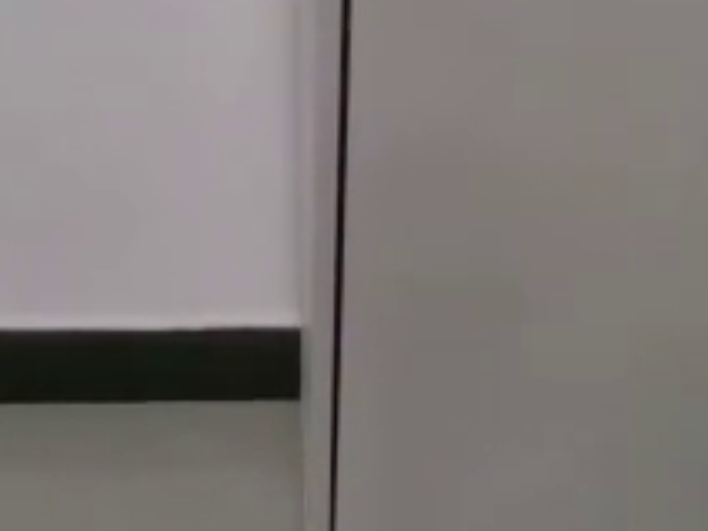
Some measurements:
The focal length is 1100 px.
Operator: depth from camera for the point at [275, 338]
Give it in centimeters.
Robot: Around 72.1 cm
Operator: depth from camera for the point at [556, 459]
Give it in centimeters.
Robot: Around 49.0 cm
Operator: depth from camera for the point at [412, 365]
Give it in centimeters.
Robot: Around 44.7 cm
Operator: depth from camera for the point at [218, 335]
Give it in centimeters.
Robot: Around 71.7 cm
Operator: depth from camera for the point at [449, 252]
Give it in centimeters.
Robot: Around 41.2 cm
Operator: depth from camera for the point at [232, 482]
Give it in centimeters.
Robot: Around 70.4 cm
